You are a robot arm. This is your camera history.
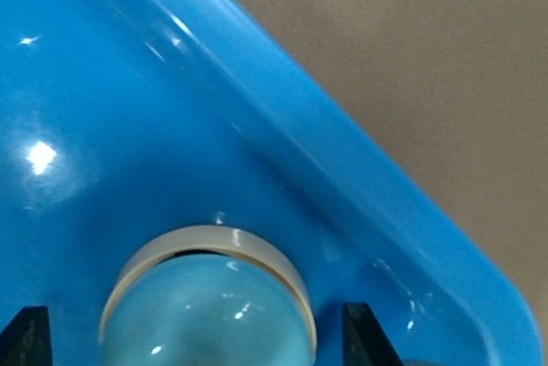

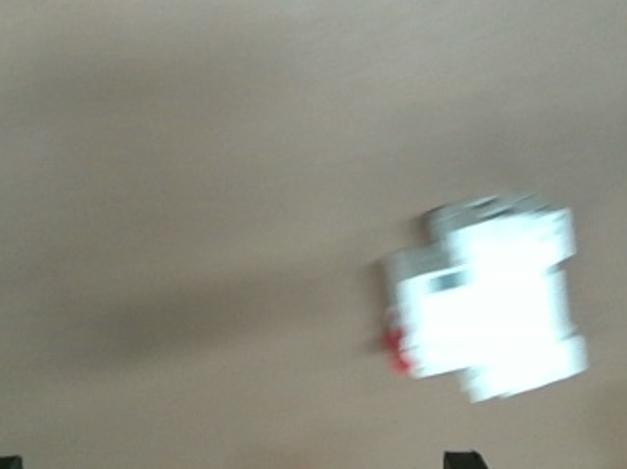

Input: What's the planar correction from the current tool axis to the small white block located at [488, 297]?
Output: 9.6 cm right, 0.9 cm up.
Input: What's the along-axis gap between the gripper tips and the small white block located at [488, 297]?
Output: 12.3 cm.
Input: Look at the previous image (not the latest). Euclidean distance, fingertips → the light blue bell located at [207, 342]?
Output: 4.4 cm.
